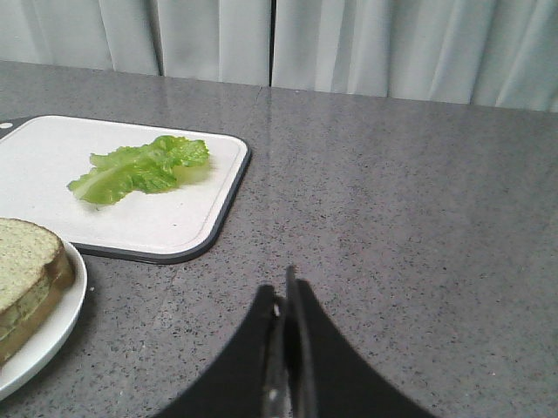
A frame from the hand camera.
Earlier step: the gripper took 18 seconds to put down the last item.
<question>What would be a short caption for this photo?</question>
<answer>Sandwich-making setup on a speckled countertop</answer>
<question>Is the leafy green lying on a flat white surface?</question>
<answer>Yes, it is</answer>
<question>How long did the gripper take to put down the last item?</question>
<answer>18 seconds</answer>
<question>Tell which is farther away: pixel (x=33, y=177) or the plate seen at (x=52, y=326).</question>
<answer>pixel (x=33, y=177)</answer>
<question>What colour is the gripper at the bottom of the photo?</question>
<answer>Black</answer>
